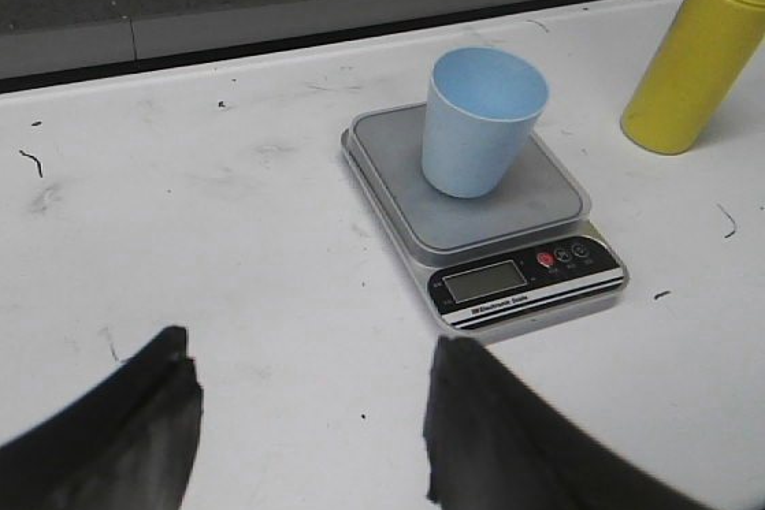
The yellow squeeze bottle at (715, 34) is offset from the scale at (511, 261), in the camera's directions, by 15.9 cm right, 16.5 cm up and 3.8 cm forward.
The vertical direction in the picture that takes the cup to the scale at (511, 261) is down.
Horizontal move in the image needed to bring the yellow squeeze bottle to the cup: left.
